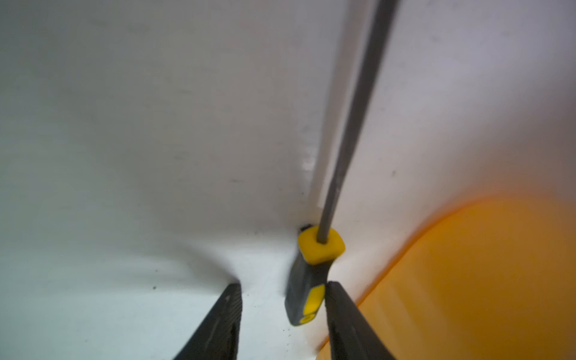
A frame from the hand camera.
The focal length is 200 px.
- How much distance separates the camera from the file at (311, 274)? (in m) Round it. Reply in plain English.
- Approximately 0.08m.
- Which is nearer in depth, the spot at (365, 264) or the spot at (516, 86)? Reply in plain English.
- The spot at (516, 86) is closer.
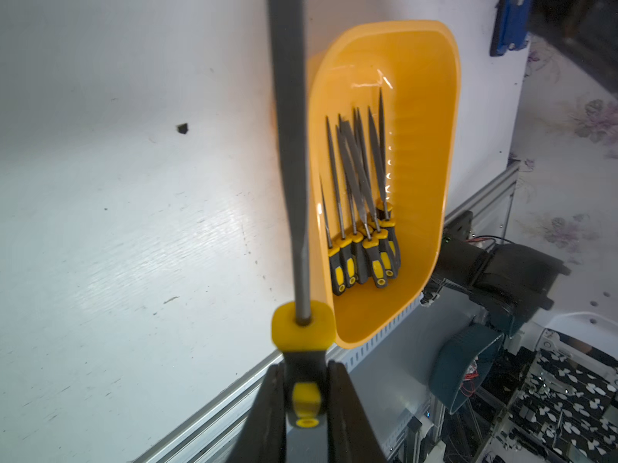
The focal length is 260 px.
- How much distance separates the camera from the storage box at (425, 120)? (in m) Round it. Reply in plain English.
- Approximately 0.25m.
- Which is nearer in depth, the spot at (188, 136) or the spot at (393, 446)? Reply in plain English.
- The spot at (188, 136) is closer.
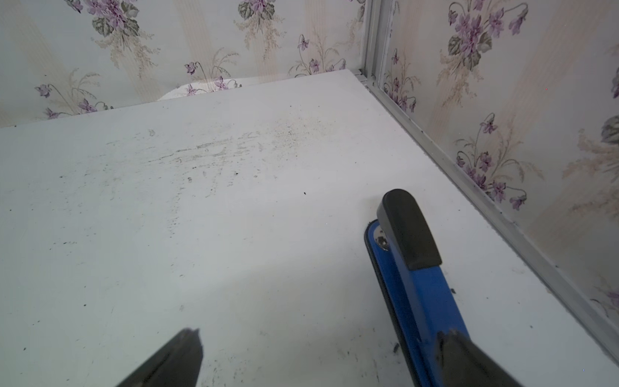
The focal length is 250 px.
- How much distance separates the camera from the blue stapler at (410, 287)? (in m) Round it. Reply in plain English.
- Approximately 0.18m.
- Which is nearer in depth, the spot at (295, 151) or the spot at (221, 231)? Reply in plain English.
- The spot at (221, 231) is closer.
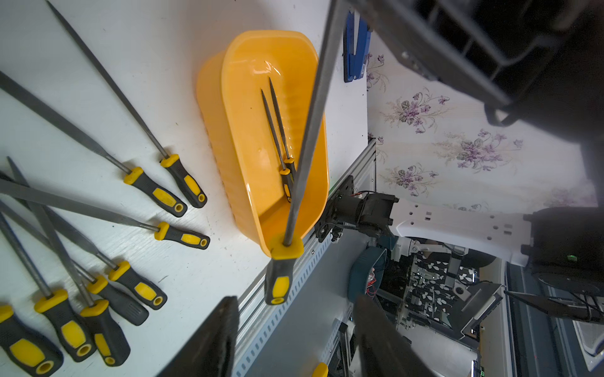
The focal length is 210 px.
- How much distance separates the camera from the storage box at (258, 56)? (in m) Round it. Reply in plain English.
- Approximately 0.27m.
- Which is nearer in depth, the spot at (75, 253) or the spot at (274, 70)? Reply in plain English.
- The spot at (75, 253) is closer.
